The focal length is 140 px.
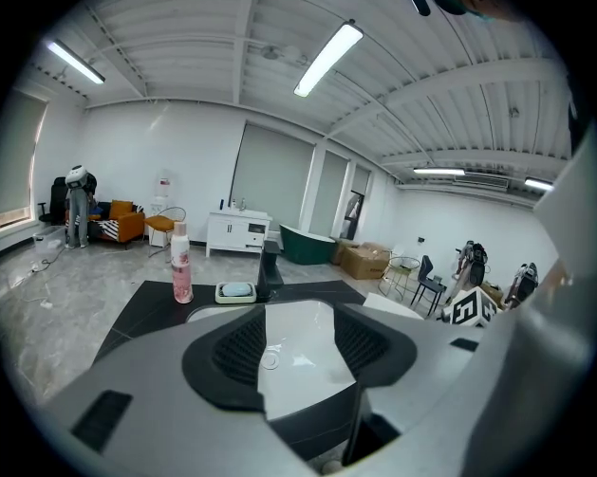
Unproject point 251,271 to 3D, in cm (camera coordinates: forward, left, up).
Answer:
(199.7, 67.6, -48.6)

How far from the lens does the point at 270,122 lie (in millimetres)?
2285

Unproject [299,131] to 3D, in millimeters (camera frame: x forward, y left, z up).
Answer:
(2530, -25, 2208)

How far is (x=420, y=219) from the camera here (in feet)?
11.114

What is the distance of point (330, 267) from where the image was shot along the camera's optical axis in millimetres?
2769

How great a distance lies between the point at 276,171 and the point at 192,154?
1605 mm

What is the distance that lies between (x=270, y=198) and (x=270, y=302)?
261.0 centimetres

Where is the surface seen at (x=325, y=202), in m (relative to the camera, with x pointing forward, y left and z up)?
(3.235, -0.618, 0.839)

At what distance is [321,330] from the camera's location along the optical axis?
1.353ft

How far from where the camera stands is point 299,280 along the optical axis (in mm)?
2081

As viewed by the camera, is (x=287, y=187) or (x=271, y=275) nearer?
(x=271, y=275)

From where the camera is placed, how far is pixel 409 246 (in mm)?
3640

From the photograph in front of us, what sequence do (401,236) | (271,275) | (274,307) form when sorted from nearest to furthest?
(271,275) → (274,307) → (401,236)

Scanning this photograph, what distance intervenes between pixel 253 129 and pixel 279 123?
0.515 m

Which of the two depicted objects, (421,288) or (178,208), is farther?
(421,288)

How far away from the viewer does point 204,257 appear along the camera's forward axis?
2006 mm

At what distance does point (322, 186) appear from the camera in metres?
3.091

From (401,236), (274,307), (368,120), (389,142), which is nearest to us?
(274,307)

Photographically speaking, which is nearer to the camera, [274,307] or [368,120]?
[274,307]

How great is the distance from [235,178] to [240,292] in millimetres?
2603

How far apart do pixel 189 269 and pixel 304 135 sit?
3.215 meters

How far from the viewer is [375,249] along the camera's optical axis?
105.93 inches

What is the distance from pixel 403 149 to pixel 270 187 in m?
2.998
